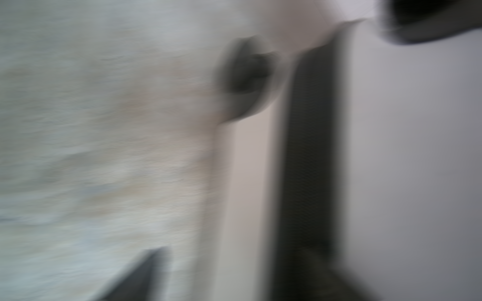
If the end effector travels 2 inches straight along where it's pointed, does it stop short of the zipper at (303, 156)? No.
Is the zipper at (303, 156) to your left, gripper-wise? No.
